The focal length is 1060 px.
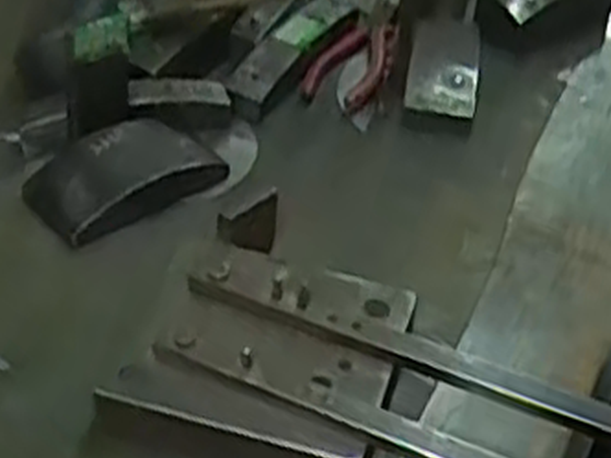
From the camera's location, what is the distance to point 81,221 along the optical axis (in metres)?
0.643

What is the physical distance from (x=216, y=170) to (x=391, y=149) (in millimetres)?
136

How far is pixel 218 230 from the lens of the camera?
61.0 centimetres

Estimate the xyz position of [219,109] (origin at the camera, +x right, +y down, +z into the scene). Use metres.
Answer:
(-0.059, -0.083, 0.741)

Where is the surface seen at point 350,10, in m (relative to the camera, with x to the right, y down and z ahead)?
(0.036, -0.175, 0.847)

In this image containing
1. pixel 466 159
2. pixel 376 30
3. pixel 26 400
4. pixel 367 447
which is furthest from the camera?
pixel 376 30

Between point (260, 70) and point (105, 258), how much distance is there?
204 millimetres

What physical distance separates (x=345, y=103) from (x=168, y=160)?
14.6cm

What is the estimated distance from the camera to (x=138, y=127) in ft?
2.282

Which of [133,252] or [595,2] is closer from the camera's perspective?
[133,252]

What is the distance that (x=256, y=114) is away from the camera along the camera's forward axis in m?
0.751

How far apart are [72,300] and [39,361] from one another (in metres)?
0.043

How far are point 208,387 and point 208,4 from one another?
1.007 feet

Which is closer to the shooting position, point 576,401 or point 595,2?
point 576,401

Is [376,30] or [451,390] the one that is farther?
[376,30]

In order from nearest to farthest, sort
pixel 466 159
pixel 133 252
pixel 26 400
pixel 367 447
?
1. pixel 367 447
2. pixel 26 400
3. pixel 133 252
4. pixel 466 159

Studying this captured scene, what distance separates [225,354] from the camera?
1.765 feet

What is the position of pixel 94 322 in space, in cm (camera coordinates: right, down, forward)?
(-11.6, 5.2, 58.8)

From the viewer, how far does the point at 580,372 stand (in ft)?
2.009

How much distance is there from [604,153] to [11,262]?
41.4 centimetres

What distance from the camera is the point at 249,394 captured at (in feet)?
1.722

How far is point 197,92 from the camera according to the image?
737mm

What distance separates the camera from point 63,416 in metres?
0.552
